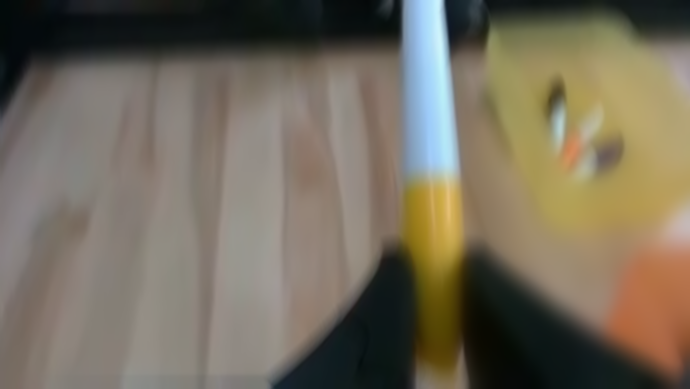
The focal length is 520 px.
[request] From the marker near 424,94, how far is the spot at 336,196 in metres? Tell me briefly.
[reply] Roughly 0.29 m in a straight line.
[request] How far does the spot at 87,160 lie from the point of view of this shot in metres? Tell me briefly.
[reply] 0.43 m.
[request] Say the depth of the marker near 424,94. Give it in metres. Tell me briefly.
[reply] Roughly 0.11 m from the viewpoint.
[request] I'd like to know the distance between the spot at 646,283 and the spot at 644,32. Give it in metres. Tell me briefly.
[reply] Around 0.37 m, point to point.
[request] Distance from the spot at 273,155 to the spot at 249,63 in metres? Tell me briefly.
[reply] About 0.13 m apart.
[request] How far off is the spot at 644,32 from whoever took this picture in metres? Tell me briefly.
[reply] It's 0.54 m away.
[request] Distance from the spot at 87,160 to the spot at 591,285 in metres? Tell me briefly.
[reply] The distance is about 0.39 m.
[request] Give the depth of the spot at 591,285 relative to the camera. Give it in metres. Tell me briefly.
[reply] Close to 0.34 m.
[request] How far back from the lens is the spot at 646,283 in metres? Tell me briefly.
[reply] Around 0.30 m.
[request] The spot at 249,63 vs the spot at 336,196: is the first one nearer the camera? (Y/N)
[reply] N
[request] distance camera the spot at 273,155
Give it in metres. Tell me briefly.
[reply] 0.43 m from the camera.
